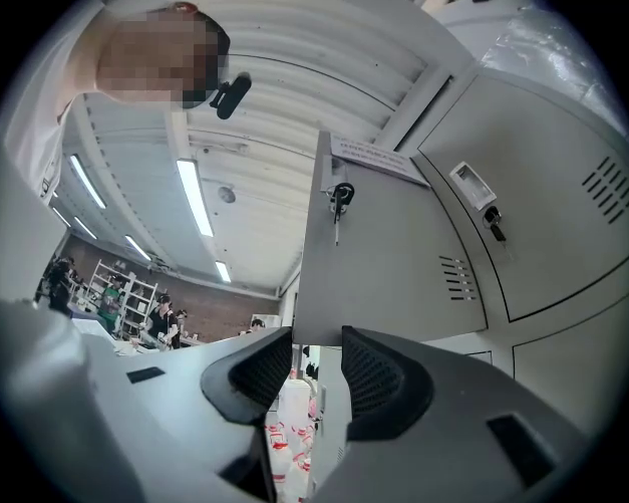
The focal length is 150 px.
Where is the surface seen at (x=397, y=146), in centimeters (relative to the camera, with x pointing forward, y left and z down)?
(103.0, -69.6, -88.0)

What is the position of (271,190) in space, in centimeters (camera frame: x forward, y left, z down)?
(170.8, 51.4, -73.4)

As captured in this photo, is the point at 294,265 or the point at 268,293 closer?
the point at 294,265

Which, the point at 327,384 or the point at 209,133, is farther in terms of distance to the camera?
the point at 209,133

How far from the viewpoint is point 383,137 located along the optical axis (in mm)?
1051

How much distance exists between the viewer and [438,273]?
0.146m

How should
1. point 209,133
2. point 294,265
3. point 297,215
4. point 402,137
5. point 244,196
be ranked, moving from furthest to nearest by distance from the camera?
point 294,265 > point 297,215 > point 244,196 > point 209,133 > point 402,137

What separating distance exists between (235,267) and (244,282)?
0.946 m

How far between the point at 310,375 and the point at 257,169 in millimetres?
3059

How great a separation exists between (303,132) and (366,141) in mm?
583

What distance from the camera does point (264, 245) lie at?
274.1cm

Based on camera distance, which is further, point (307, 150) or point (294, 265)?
point (294, 265)

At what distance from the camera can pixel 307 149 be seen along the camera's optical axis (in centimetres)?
129.0

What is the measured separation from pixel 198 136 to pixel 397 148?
1886 millimetres

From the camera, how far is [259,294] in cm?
446.2

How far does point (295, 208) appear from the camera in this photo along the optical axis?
195.2cm

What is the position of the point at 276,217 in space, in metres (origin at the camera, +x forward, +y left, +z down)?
(2.103, 0.543, -0.488)

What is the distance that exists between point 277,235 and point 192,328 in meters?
3.921

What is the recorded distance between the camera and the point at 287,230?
234.3cm

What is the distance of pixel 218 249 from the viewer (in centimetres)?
292.9

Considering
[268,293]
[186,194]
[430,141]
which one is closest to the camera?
[430,141]

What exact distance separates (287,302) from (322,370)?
3.644 metres

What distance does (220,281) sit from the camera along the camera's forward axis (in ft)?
13.543
